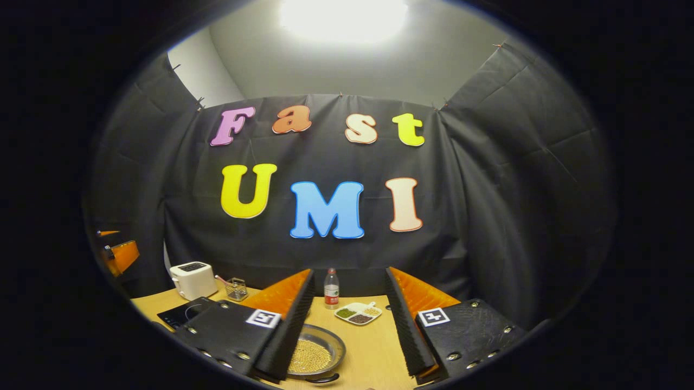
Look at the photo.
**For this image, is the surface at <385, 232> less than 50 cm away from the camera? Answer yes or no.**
no

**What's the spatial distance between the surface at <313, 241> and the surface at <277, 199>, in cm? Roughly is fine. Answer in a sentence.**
As the crow flies, the surface at <313, 241> to the surface at <277, 199> is 30 cm.

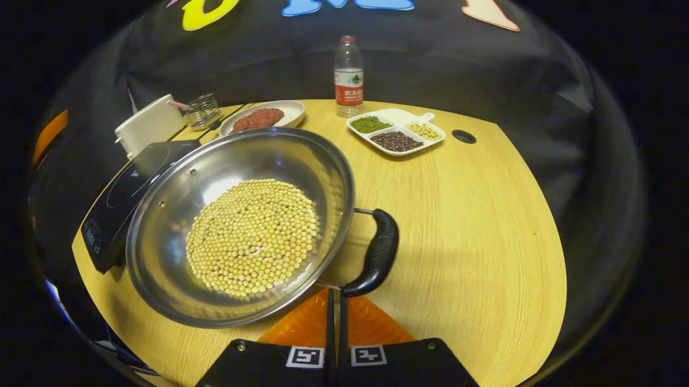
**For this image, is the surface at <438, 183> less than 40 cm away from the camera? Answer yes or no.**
yes

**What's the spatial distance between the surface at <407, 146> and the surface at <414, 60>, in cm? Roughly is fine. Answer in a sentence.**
As the crow flies, the surface at <407, 146> to the surface at <414, 60> is 31 cm.

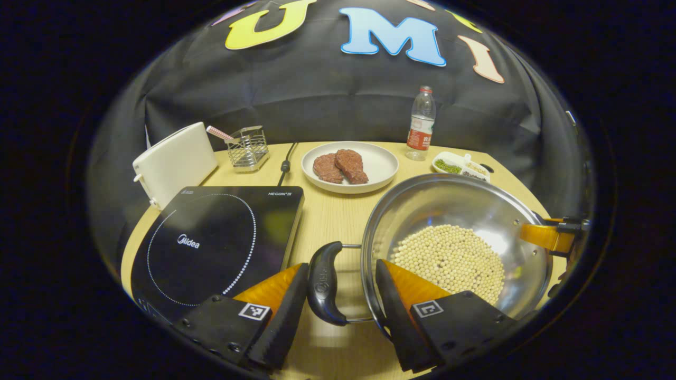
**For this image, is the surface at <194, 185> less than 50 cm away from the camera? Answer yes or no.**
yes

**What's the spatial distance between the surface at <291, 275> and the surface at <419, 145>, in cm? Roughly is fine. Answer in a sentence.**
As the crow flies, the surface at <291, 275> to the surface at <419, 145> is 44 cm.

